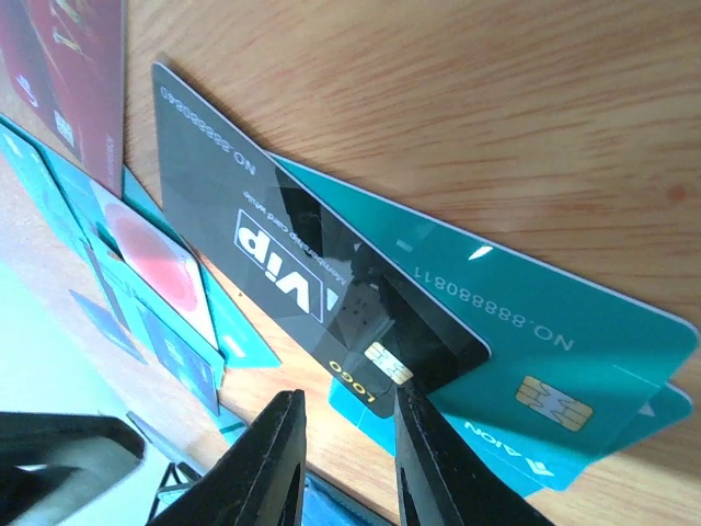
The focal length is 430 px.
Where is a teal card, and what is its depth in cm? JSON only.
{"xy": [583, 353], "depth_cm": 6.2}
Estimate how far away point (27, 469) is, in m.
0.13
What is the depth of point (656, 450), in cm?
6.5
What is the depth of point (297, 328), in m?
0.12
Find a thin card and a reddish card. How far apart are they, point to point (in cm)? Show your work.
Thin card: pixel (358, 315), depth ~ 9.3 cm
Reddish card: pixel (61, 46), depth ~ 10.8 cm
Offset in the image plane ~ 10.0 cm
Depth offset = 10.8 - 9.3 = 1.5 cm
Total distance = sqrt(offset in the image plane**2 + depth offset**2) = sqrt(10.0**2 + 1.5**2) = 10.1 cm
